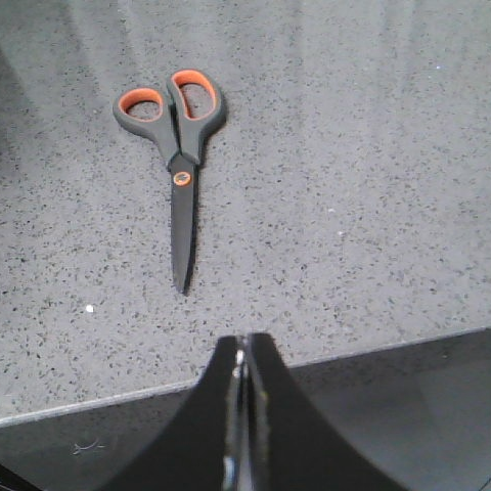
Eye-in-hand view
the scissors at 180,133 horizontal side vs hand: left
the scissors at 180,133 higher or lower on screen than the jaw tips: higher
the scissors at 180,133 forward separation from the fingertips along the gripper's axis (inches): 10
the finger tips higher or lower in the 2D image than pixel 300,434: higher
